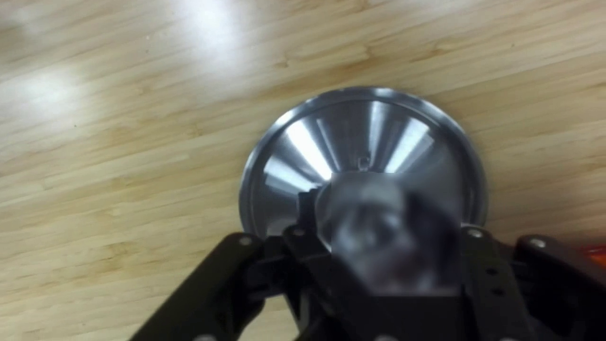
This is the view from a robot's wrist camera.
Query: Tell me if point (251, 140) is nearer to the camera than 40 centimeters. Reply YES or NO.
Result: YES
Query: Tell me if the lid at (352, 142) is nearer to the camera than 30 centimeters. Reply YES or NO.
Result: YES
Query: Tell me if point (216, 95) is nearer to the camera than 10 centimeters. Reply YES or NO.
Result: NO
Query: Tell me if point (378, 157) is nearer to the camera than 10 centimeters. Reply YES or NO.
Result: NO
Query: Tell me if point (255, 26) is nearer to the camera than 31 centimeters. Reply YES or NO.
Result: YES
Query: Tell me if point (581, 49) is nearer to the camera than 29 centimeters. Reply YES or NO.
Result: YES
